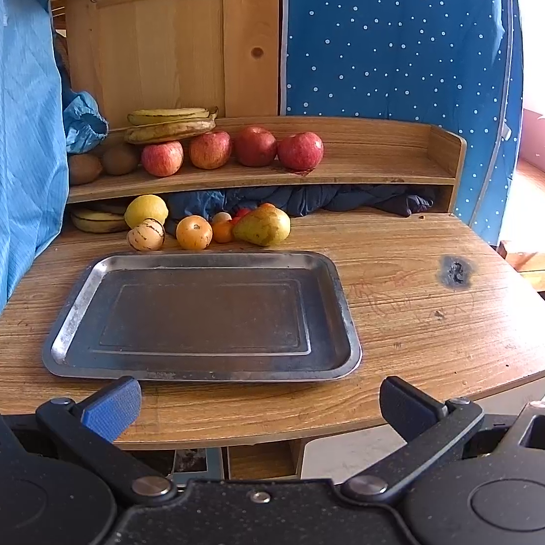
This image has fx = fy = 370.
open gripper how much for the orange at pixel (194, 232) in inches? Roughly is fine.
2 inches.
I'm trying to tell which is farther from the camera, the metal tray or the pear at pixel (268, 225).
The pear.
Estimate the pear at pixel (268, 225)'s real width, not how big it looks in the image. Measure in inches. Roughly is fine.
3 inches.
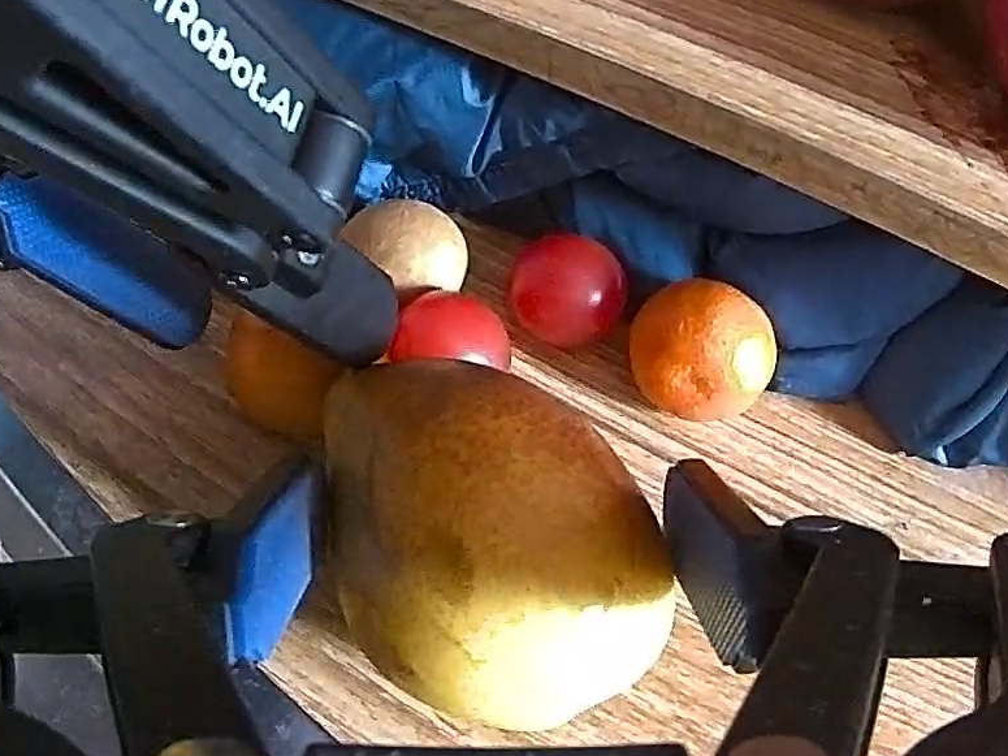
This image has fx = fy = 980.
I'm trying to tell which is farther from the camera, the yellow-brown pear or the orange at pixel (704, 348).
The orange.
